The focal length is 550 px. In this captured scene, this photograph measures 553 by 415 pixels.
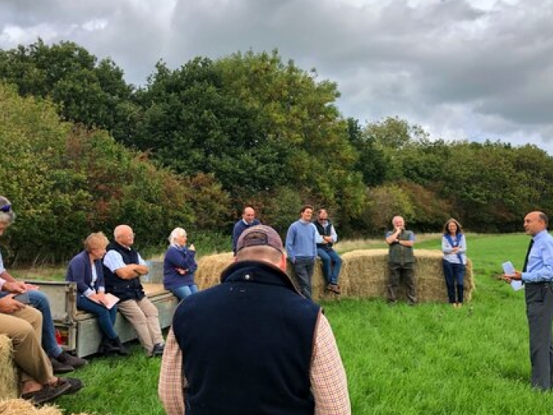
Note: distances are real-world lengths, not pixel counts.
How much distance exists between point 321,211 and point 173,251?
433 centimetres

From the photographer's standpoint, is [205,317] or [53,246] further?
[53,246]

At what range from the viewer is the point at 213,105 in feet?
104

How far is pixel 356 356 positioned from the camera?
7373 millimetres

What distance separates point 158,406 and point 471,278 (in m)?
9.28

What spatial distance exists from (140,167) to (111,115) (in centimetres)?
997

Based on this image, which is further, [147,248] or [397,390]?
[147,248]

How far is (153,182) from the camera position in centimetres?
2332

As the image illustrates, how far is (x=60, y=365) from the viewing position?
5.93 m

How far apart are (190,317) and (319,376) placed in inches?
24.9

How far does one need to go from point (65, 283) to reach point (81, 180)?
46.8ft

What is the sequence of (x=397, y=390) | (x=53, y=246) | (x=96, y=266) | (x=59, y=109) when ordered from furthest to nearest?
(x=59, y=109)
(x=53, y=246)
(x=96, y=266)
(x=397, y=390)

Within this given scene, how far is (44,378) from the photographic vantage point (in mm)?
5197

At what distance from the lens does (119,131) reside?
102 feet

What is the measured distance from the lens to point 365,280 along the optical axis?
13.0m

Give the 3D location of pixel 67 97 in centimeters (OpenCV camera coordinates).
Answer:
(-1153, -610, 3047)

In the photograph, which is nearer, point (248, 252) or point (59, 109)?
point (248, 252)

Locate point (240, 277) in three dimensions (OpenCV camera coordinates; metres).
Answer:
(-0.16, 0.31, 2.50)

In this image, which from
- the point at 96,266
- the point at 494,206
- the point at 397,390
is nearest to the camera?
the point at 397,390

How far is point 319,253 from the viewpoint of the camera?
12313 millimetres

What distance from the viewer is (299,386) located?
242 cm

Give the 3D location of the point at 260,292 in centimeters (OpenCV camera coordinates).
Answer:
(-7, 38, 244)

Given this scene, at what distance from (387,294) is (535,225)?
21.8ft
